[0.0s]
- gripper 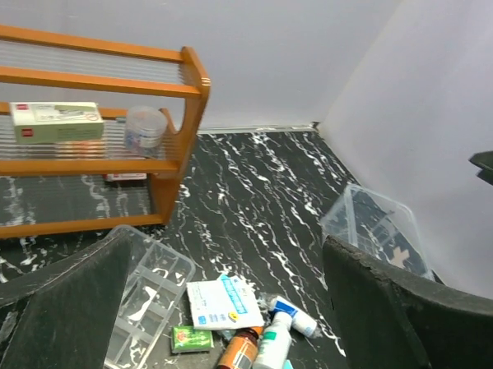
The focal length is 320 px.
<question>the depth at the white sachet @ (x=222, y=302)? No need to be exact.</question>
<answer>Estimated at 52 centimeters.</answer>
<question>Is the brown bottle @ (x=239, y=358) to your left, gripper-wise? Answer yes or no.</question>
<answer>no</answer>
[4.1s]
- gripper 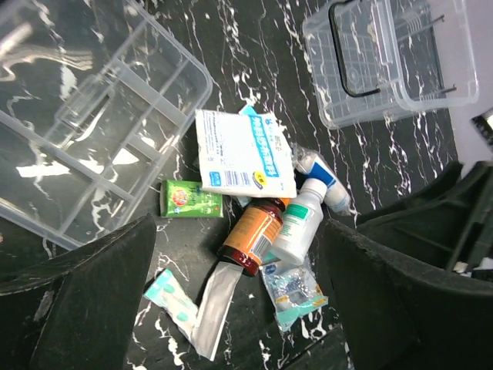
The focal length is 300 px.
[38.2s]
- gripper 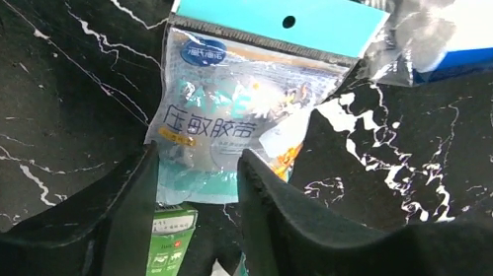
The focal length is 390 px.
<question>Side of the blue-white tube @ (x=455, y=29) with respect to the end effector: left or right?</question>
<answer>Hmm, right.</answer>
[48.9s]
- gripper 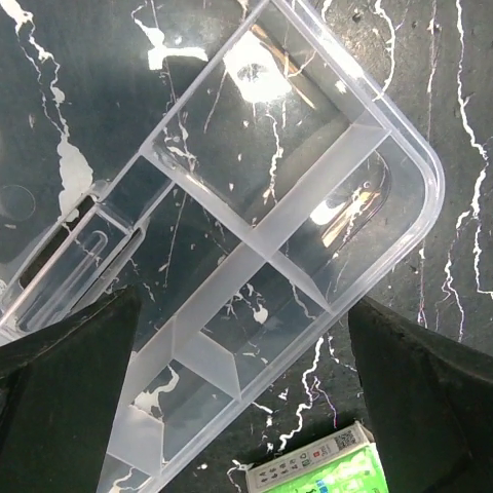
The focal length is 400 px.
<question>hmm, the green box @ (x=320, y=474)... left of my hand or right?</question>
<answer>Right, judging by the image.</answer>
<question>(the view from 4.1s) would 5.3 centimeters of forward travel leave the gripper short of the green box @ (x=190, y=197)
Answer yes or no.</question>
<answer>yes</answer>
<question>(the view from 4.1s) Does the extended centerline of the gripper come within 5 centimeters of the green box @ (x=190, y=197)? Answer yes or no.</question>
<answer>no</answer>
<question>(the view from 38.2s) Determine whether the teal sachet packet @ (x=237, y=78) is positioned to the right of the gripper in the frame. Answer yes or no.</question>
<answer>yes</answer>
